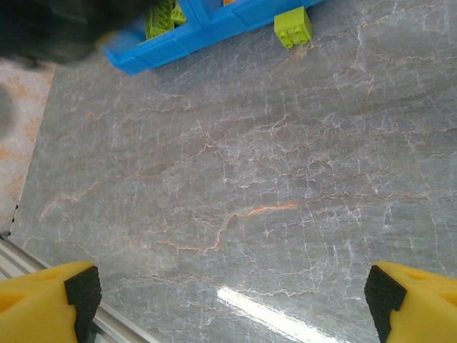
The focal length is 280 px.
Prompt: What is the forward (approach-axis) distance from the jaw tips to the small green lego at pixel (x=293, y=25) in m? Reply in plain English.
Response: Close to 0.251 metres.

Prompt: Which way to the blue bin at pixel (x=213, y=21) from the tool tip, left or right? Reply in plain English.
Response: My answer: left.

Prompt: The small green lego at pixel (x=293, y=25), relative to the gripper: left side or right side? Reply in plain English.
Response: Confirmed: right.

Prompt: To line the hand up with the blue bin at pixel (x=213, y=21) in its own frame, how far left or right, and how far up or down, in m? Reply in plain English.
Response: To center the blue bin at pixel (x=213, y=21) on the tool axis, the gripper moves 0.021 metres to the left and 0.085 metres up.

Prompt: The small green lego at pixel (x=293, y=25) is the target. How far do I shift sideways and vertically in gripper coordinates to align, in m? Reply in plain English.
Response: The gripper should go 0.063 metres to the right and 0.081 metres up.

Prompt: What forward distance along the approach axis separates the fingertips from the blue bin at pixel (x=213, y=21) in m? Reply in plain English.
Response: 0.279 metres ahead.

